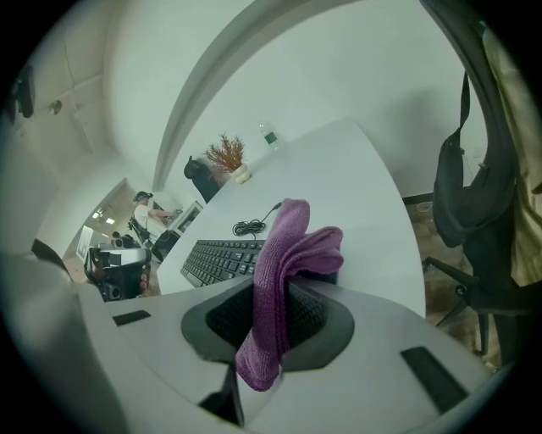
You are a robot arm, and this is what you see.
- the point at (325, 266) distance from viewpoint: 102mm
- the point at (229, 303) depth (from camera): 63mm
- the point at (313, 153) camera distance: 410mm
- more distant of the point at (306, 298) / the point at (313, 198): the point at (313, 198)
